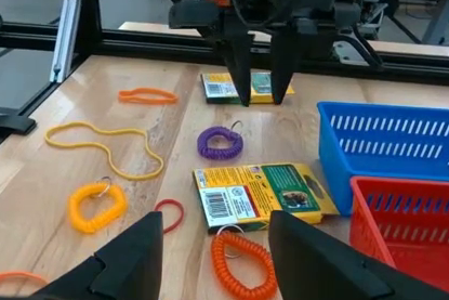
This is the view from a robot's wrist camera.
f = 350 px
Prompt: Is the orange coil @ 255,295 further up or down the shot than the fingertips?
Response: down

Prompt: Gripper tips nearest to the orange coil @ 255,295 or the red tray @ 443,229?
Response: orange coil

